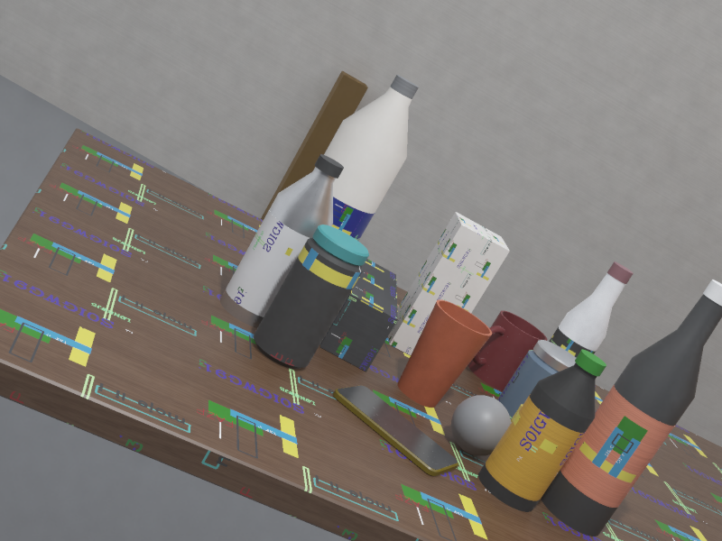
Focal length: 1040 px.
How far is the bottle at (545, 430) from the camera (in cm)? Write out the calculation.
Real size ≈ 18.0 cm
Endpoints: (499, 500), (595, 356)
Apparent size = √((595 - 499)² + (500 - 356)²) = 173 px
Depth = focal length · real size / apparent size = 1040 · 18.0 / 173 = 108.2 cm
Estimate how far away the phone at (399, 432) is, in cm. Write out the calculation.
Real size ≈ 14.2 cm
Endpoints: (343, 388), (447, 471)
Apparent size = √((447 - 343)² + (471 - 388)²) = 133 px
Depth = focal length · real size / apparent size = 1040 · 14.2 / 133 = 111.0 cm
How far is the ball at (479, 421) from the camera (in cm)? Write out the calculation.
Real size ≈ 6.4 cm
Endpoints: (462, 448), (494, 399)
Apparent size = √((494 - 462)² + (448 - 399)²) = 59 px
Depth = focal length · real size / apparent size = 1040 · 6.4 / 59 = 112.8 cm
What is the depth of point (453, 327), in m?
1.188
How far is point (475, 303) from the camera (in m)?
1.352
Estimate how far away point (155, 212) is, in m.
1.353
